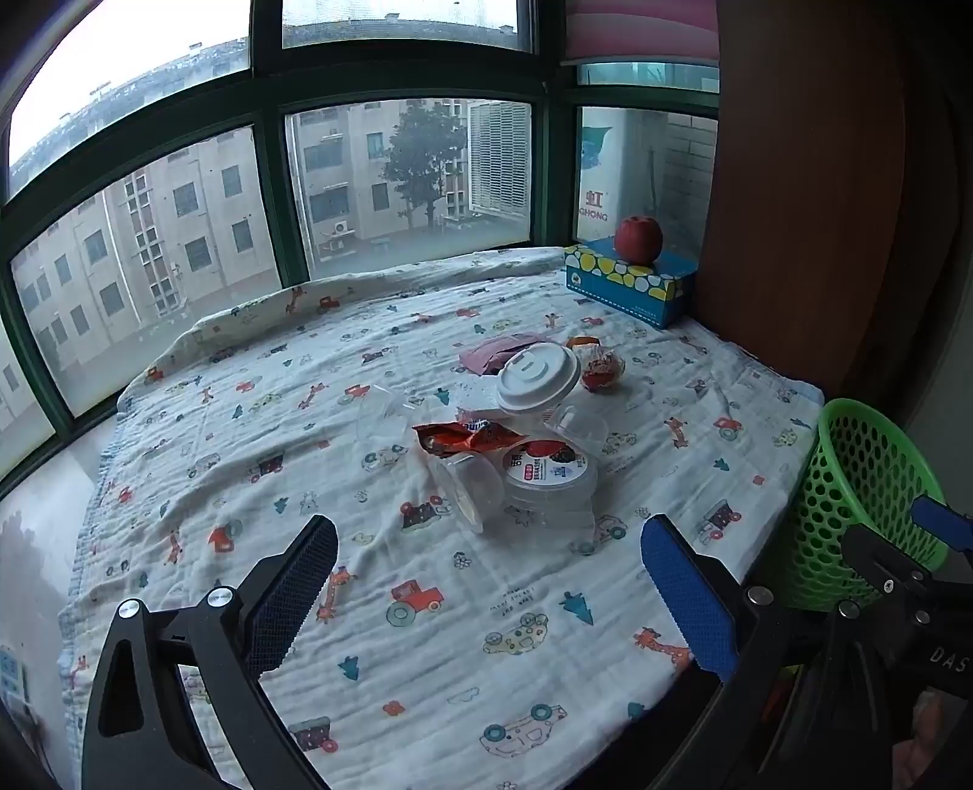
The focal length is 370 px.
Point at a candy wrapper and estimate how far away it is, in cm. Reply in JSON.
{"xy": [444, 440], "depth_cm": 32.3}
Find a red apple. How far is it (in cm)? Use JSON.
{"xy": [640, 234], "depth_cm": 51.9}
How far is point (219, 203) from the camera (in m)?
0.453
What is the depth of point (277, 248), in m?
0.546
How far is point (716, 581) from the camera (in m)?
0.070
